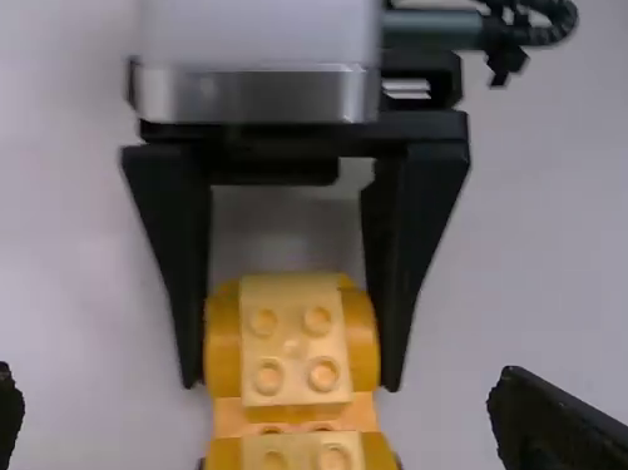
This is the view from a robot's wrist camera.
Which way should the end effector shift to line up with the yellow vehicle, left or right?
right
